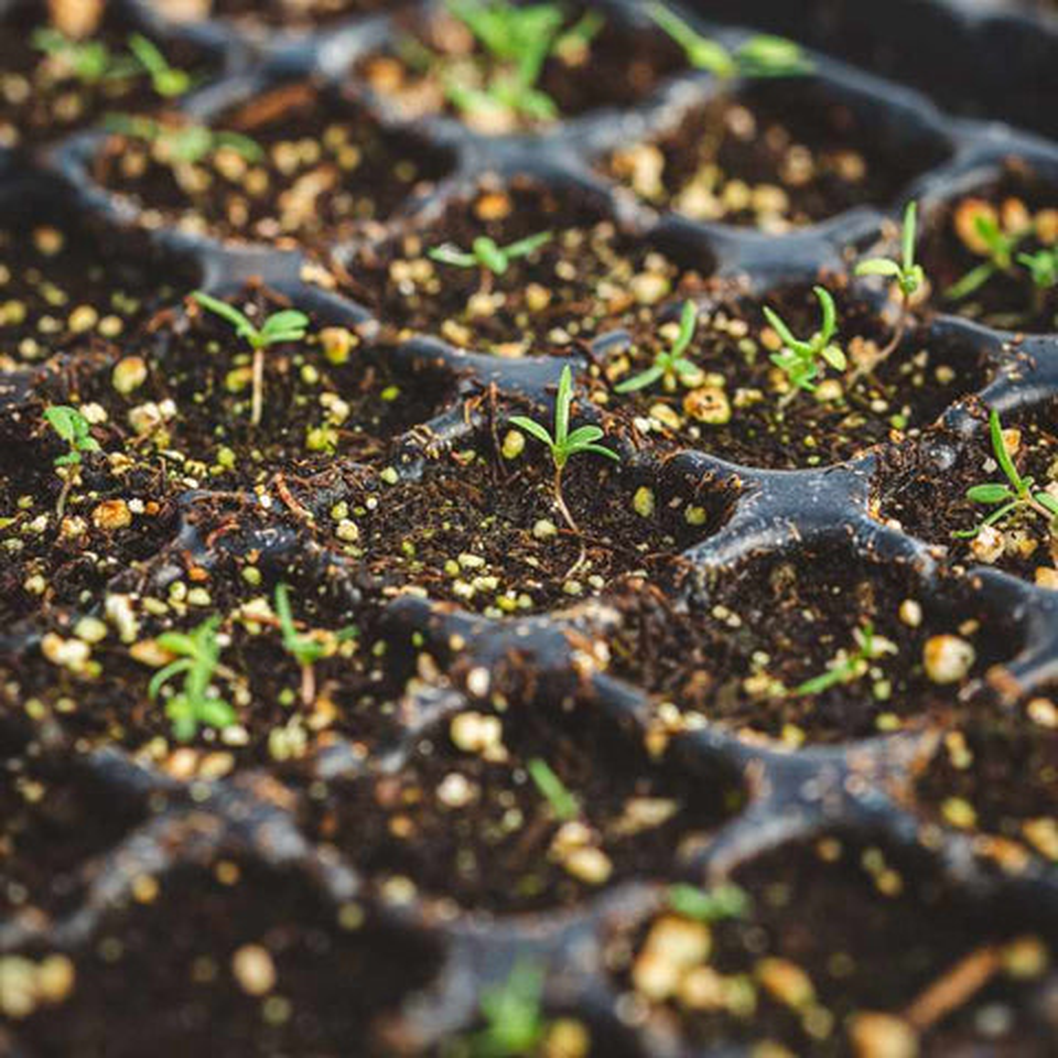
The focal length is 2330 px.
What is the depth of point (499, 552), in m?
0.23
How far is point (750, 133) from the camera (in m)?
0.29
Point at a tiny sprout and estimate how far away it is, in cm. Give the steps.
Pixel: (565, 439)
Edge pixels: (563, 369), (578, 532)
Size in pixels = √((578 - 563)² + (532 - 369)²) = 164 px
Actual size ≈ 1.6 cm
Distance from the camera = focal length · actual size / size in pixels = 2330 · 1.6 / 164 = 22.7 cm
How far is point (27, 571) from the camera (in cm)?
22.1
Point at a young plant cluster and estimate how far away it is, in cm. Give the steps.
Pixel: (113, 62)
Edge pixels: (34, 42), (190, 80)
Size in pixels = √((190 - 34)² + (80 - 42)²) = 161 px
Actual size ≈ 2.0 cm
Distance from the camera = focal length · actual size / size in pixels = 2330 · 2.0 / 161 = 28.9 cm
